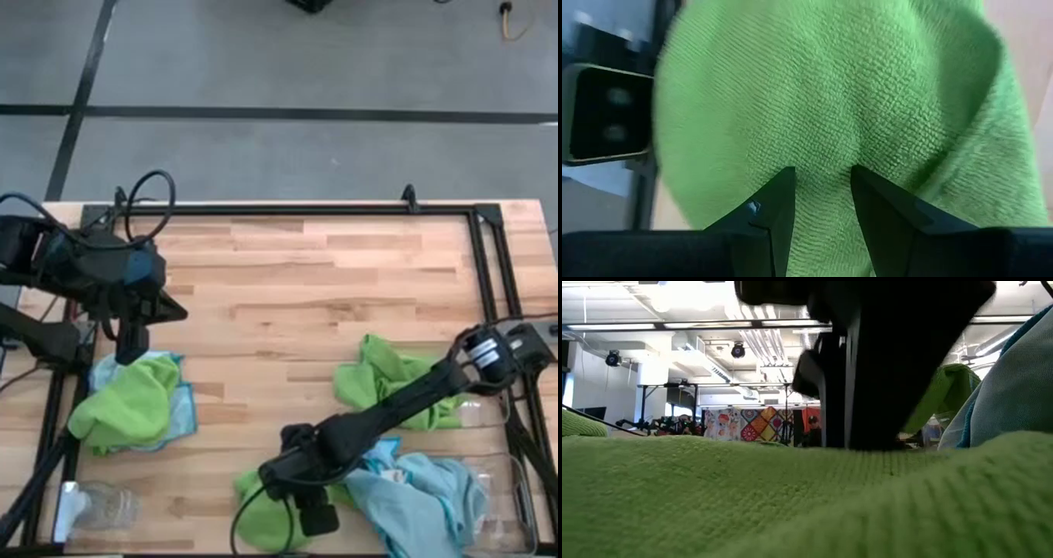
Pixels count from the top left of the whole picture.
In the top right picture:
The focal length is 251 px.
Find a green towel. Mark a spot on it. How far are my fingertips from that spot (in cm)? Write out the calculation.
Where the fingertips would meet: at (830, 180), depth: about 10.9 cm
Green towel: at (823, 100), depth: about 9.9 cm
Forward = object depth - fingertip depth = 9.9 - 10.9 = -1.0 cm
Right of the fingertips: about -0.4 cm
Down from the fingertips: about -3.3 cm
Straight-line distance = sqrt(forward^2 + right^2 + down^2) = sqrt((-1.0)^2 + (-0.4)^2 + (-3.3)^2) = 3.5 cm
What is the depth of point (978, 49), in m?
0.089
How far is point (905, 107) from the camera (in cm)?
9.2
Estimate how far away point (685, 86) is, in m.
0.121
